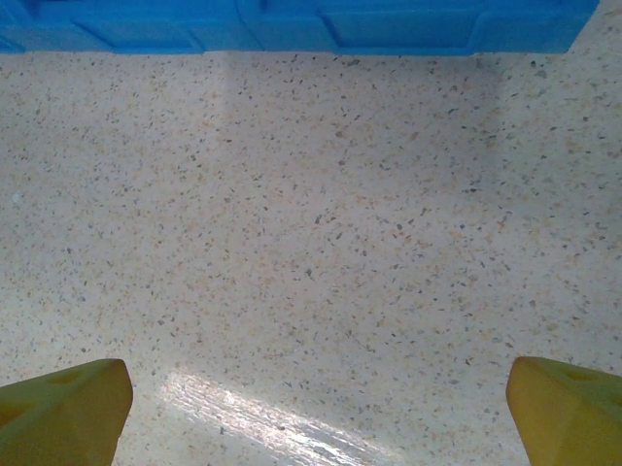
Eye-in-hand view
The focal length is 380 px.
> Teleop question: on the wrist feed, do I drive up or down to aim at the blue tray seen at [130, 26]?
up
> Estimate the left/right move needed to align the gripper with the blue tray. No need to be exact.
left by 0.11 meters
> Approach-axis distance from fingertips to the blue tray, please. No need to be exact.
0.18 meters
